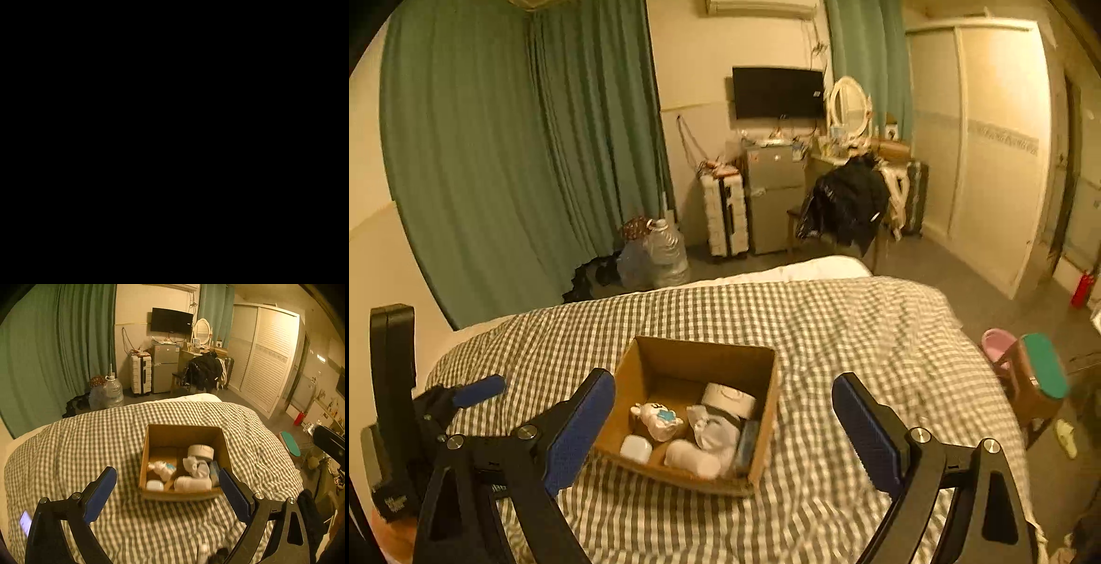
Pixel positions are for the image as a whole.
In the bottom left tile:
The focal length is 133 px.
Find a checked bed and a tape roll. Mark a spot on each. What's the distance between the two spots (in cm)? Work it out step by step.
Checked bed: pixel (86, 434), depth: about 43.8 cm
Tape roll: pixel (200, 452), depth: about 34.9 cm
Gap across the image: about 39.8 cm
Depth gap = 43.8 - 34.9 = 8.9 cm
Distance = sqrt(gap across the image^2 + depth gap^2) = sqrt(39.8^2 + 8.9^2) = 40.8 cm
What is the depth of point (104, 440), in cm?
44.0
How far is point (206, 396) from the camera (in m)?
0.876
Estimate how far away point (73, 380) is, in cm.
169.4
